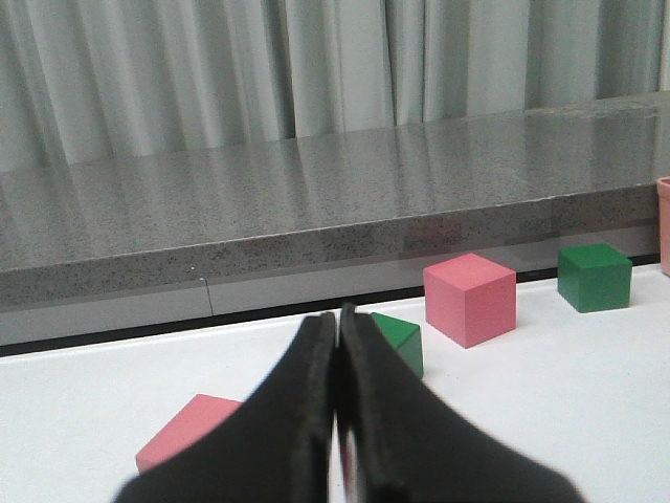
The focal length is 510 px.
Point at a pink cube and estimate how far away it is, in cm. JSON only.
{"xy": [471, 290], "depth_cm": 44.8}
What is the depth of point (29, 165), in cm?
102.7
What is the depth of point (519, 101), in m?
1.030
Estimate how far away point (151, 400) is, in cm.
44.6
